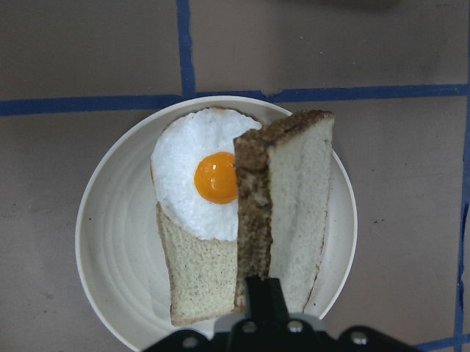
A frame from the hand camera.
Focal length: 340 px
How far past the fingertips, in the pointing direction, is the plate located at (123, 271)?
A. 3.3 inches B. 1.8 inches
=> A. 3.3 inches
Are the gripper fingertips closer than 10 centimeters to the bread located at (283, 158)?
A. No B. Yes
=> B. Yes
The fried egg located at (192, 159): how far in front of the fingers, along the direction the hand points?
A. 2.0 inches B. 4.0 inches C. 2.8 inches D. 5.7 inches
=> C. 2.8 inches
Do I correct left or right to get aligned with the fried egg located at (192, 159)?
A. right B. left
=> B. left
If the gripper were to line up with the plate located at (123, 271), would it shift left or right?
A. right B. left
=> B. left
